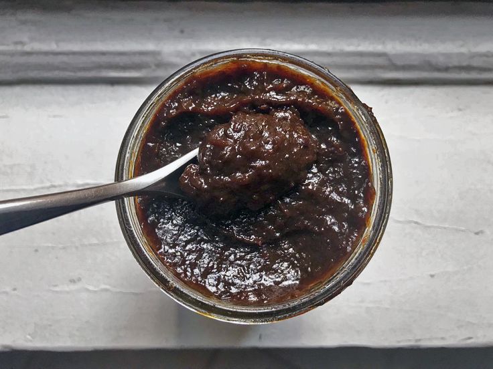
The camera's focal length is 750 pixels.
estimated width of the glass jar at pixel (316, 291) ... 8 cm.
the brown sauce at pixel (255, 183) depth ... 21 cm.
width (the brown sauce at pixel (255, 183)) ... 7 cm.
